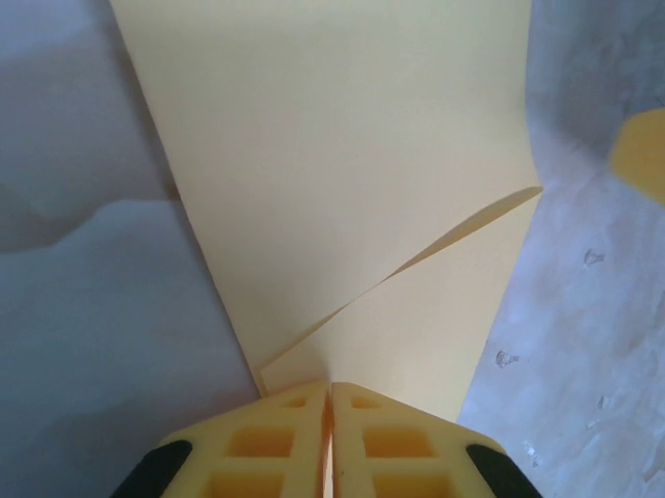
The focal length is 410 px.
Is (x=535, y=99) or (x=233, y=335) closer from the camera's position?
(x=233, y=335)

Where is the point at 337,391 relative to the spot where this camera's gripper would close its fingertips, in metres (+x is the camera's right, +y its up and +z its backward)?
(0.002, 0.006, 0.010)

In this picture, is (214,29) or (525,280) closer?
(214,29)

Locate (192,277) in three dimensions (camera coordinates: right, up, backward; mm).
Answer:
(-24, -5, -74)

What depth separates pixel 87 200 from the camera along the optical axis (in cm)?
6.3

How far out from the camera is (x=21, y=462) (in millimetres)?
65

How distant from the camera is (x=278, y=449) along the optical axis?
7.2 centimetres

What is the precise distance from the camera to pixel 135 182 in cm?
6.6

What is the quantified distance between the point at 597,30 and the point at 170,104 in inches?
5.12

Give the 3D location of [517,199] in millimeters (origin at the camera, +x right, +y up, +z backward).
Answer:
(56, 15, -118)

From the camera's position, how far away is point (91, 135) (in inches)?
2.45

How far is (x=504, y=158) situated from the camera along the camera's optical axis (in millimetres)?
112

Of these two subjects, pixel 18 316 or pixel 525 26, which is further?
pixel 525 26

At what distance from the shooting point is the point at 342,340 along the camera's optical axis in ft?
0.311

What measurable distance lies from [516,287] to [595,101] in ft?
0.217

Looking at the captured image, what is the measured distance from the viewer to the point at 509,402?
13.6cm

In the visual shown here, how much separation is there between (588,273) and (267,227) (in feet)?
0.416

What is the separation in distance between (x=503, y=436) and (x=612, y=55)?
13.0 cm

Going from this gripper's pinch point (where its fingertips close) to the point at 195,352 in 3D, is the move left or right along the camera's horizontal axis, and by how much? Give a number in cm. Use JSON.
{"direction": "left", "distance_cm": 2.5}

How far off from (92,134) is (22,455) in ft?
0.173

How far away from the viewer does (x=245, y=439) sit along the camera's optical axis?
0.071 m

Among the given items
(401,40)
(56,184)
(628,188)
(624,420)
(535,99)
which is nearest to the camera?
(56,184)

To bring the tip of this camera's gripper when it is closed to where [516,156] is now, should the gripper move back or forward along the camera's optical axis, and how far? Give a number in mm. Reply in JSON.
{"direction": "forward", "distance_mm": 21}

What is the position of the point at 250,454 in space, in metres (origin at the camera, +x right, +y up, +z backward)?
(-0.013, -0.036, -0.072)

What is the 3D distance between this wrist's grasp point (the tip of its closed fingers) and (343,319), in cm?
1.9

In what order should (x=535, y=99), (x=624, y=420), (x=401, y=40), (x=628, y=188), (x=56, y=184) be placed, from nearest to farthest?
(x=56, y=184) < (x=401, y=40) < (x=535, y=99) < (x=628, y=188) < (x=624, y=420)

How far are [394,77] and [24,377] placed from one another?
89mm
